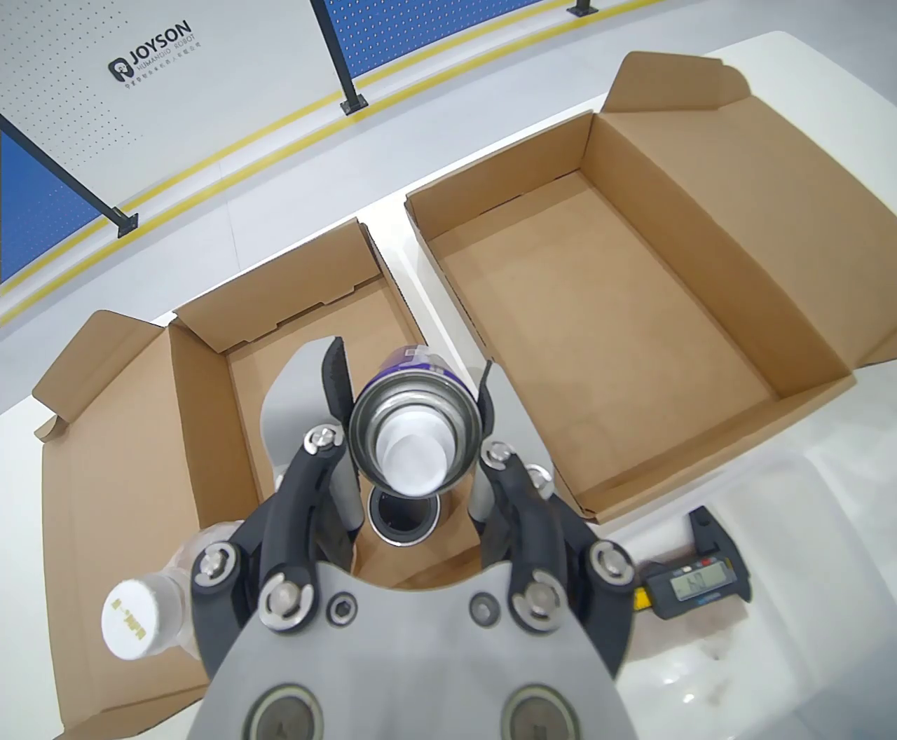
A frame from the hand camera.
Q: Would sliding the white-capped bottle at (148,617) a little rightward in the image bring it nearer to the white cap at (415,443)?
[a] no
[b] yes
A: b
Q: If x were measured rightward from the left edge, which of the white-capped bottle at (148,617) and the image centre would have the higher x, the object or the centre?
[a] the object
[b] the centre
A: b
